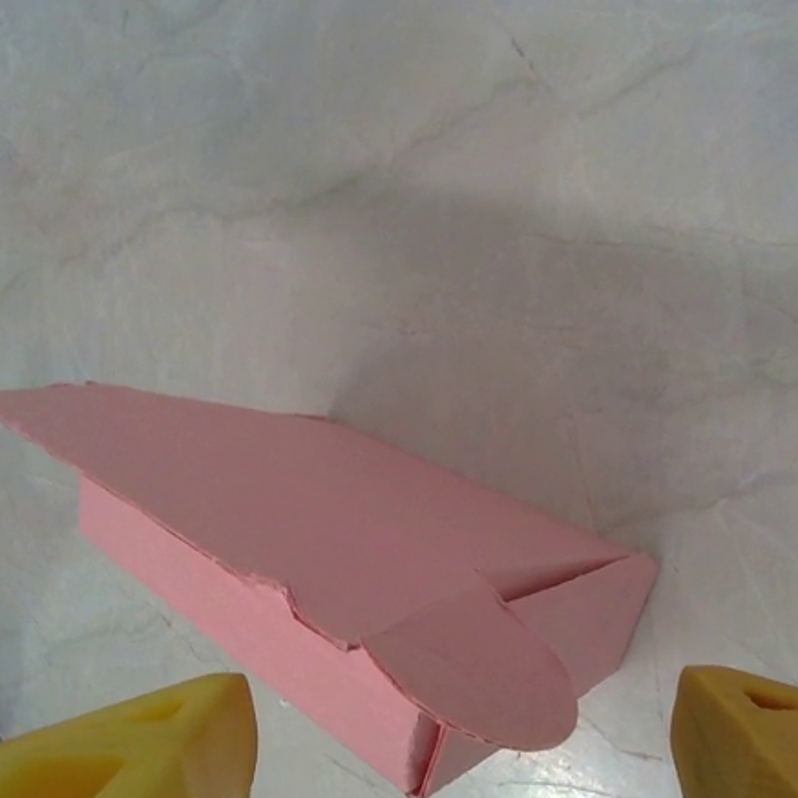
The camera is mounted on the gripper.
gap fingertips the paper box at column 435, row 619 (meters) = 0.038
